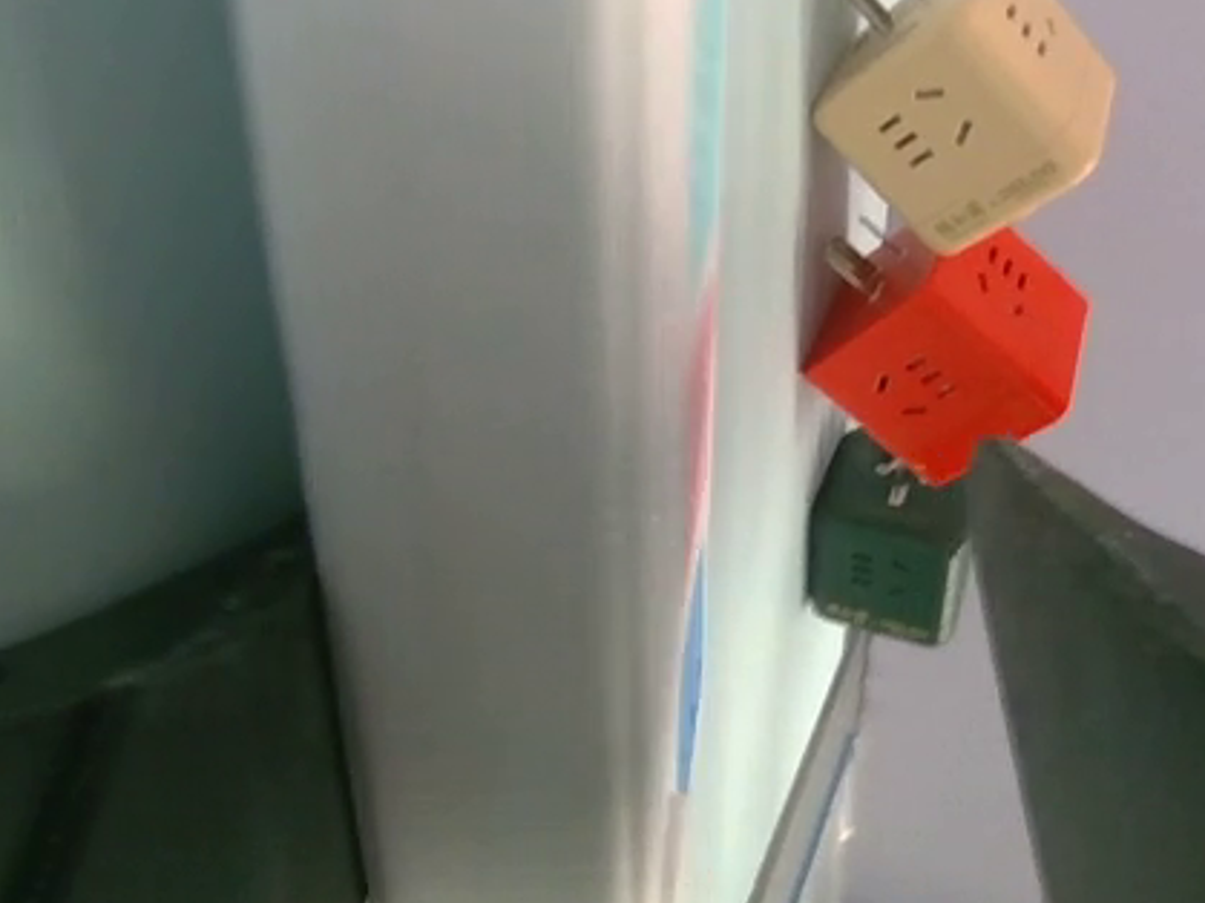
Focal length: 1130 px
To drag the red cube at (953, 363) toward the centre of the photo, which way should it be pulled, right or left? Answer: left
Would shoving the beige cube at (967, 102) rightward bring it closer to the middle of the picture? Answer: no
